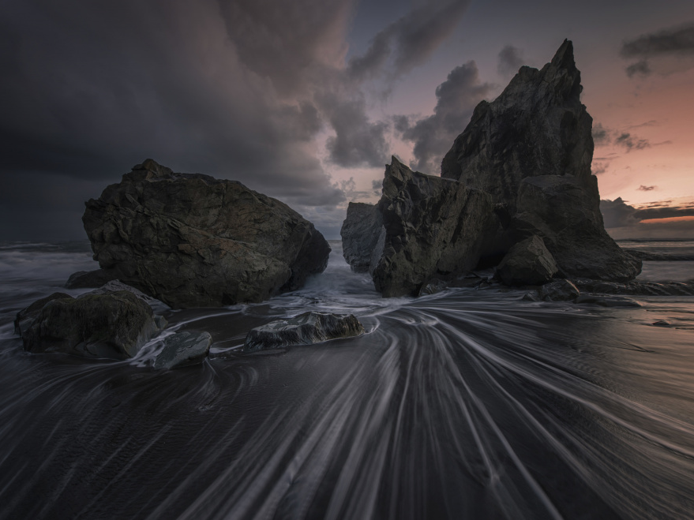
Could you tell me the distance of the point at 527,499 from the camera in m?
1.36

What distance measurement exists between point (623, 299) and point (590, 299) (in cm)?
59

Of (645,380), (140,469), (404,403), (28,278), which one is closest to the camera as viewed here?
(140,469)

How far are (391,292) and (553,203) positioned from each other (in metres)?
7.07

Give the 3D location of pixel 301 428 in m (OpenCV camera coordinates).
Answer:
(-0.37, 1.31, 1.95)

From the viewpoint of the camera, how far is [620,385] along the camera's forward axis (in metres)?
2.59

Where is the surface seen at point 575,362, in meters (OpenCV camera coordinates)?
(2.67, 1.21, 3.13)

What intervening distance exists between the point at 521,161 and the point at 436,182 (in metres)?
7.10

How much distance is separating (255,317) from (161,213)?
146 inches

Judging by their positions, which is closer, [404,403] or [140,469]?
[140,469]

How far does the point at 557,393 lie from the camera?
2.46 meters

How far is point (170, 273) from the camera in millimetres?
6065

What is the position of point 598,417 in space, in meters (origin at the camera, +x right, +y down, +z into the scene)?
(1.97, 1.25, 2.10)

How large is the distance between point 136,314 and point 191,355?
148 cm

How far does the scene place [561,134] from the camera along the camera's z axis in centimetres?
1197

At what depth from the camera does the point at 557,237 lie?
31.5 feet

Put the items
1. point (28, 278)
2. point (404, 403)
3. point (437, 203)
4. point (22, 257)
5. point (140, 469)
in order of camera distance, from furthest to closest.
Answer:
point (22, 257) → point (28, 278) → point (437, 203) → point (404, 403) → point (140, 469)

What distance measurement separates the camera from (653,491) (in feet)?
4.71

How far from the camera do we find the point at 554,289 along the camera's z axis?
22.3ft

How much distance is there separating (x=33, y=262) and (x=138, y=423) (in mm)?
19983

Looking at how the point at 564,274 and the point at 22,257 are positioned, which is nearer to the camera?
the point at 564,274

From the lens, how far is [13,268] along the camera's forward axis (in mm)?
12120
